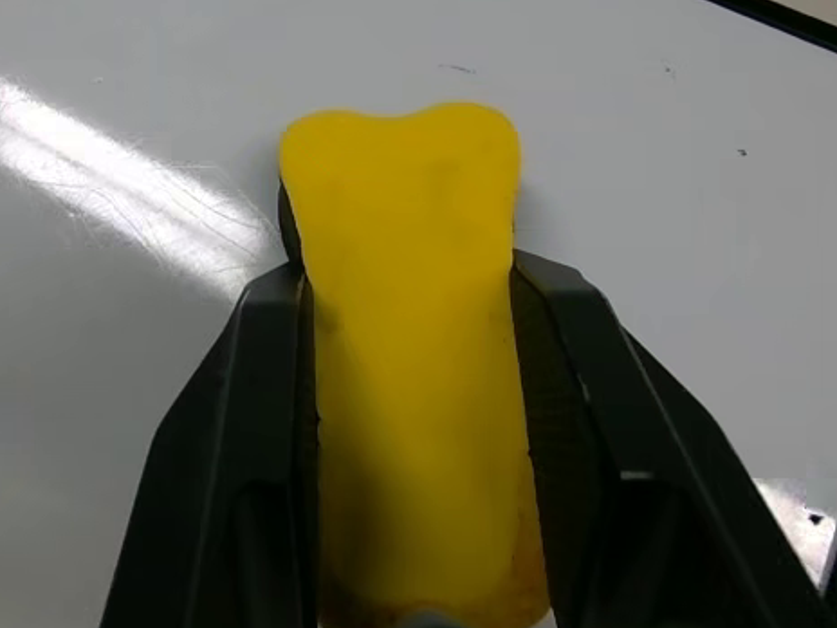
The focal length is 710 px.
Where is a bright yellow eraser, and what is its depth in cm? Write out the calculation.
Location: (408, 329)
Edge pixels: (397, 115), (429, 610)
Apparent size = sqrt((429 - 397)^2 + (610 - 115)^2) = 496 px
Physical size ≈ 6.4 cm
Depth = focal length * physical size / apparent size = 710 * 6.4 / 496 = 9.2 cm
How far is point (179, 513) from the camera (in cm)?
6.1
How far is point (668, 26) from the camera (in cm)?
12.6
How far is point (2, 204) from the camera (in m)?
0.118
